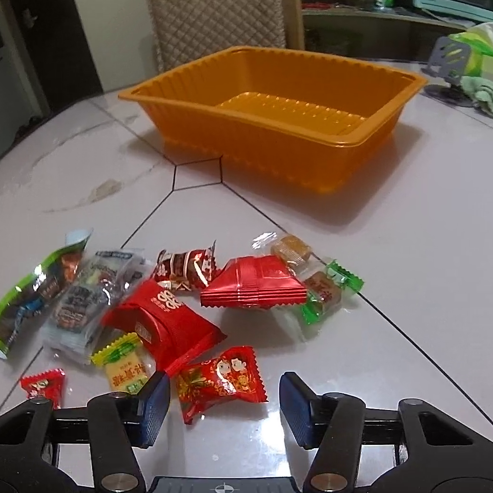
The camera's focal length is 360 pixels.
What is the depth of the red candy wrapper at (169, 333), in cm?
20.2
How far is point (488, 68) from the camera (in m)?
0.375
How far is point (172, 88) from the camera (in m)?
0.368
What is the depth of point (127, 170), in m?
0.350
